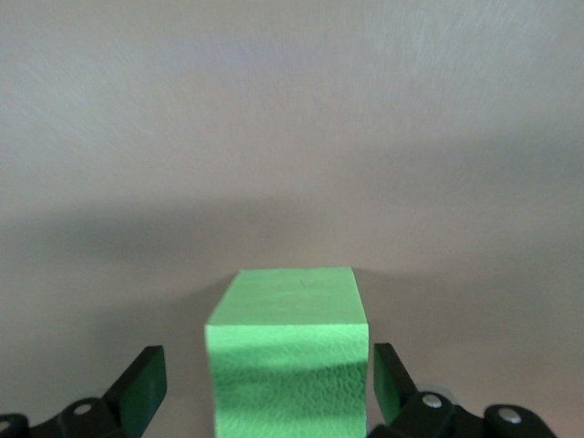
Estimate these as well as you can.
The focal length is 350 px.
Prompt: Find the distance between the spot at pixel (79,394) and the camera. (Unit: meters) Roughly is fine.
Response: 0.21

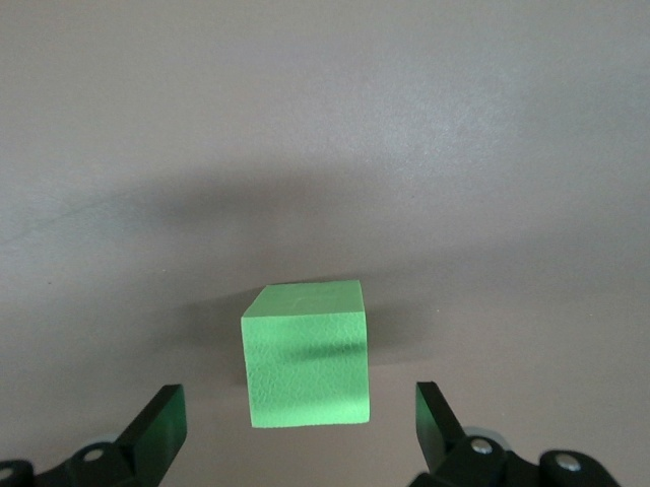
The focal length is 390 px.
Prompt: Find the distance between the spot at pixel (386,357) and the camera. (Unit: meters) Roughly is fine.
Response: 0.26

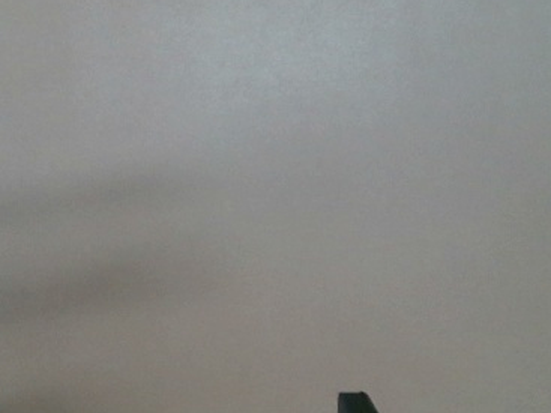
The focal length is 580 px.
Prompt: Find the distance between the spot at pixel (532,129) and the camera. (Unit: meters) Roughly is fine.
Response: 0.65

